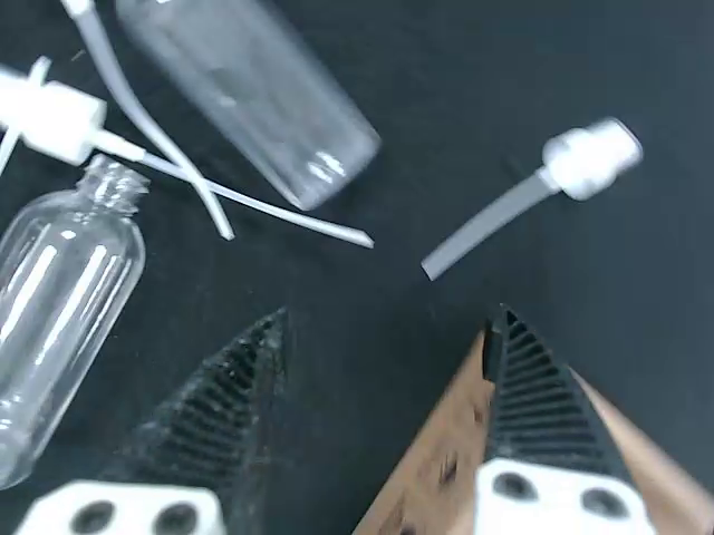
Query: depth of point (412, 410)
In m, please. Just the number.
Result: 0.239
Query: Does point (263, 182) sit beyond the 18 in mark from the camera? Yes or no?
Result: No
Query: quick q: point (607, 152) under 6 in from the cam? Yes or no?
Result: No
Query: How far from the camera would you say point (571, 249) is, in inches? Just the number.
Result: 10.2
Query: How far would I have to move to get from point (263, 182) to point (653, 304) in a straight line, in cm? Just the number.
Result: 22.6
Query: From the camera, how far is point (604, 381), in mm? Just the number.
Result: 280
